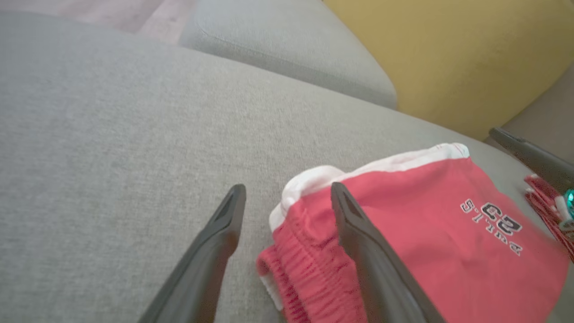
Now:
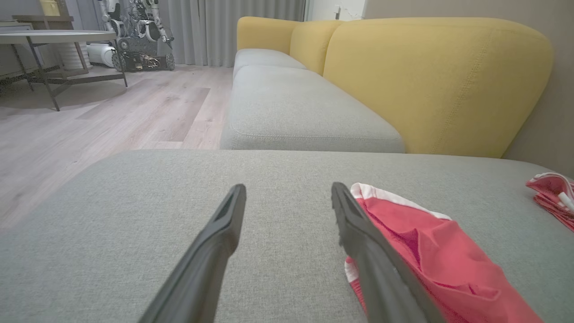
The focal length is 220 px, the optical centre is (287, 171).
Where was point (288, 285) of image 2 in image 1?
[242, 279]
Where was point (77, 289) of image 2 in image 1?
out of view
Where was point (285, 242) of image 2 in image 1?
[248, 201]
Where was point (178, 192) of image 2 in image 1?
[76, 85]
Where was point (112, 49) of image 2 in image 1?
out of view
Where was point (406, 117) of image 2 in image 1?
[408, 74]
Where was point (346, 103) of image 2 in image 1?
[347, 37]
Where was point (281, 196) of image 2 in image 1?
[252, 129]
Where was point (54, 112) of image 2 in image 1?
out of view
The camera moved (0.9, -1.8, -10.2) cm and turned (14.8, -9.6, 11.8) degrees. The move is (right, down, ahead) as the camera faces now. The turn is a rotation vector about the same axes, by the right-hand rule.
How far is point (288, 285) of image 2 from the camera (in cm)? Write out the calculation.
Match in image 1: (242, 279)
Lens distortion: small
With the camera's turn undone = (242, 279) rotated by (-14.8, 9.6, -11.8) degrees = (308, 364)
Disparity in y = 364 - 285 = 79 px
Pixels from centre = 364 - 171 = 193 px
Depth = (focal length * move down - pixels from centre * move ahead) / disparity = (220 * (-1.8) - 193 * (-10.2)) / 79 = (-396 - (-1968.6)) / 79 = 1572.6 / 79 = 19.9 cm
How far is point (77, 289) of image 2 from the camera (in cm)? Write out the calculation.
Match in image 1: out of view, so can't triangulate
Estimated depth: about 18.4 cm
